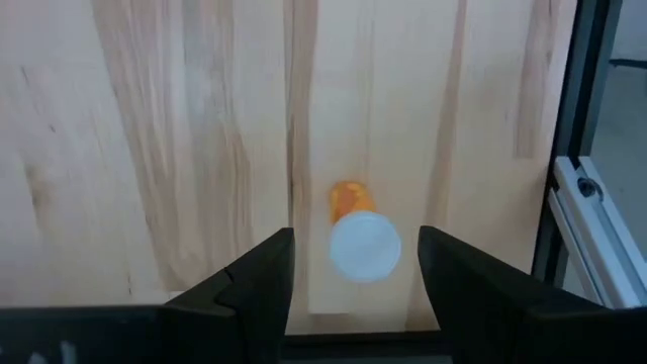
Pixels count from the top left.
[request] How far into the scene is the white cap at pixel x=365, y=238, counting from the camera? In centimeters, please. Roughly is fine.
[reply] roughly 12 centimeters
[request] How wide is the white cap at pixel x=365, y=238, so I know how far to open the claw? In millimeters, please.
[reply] roughly 26 millimeters
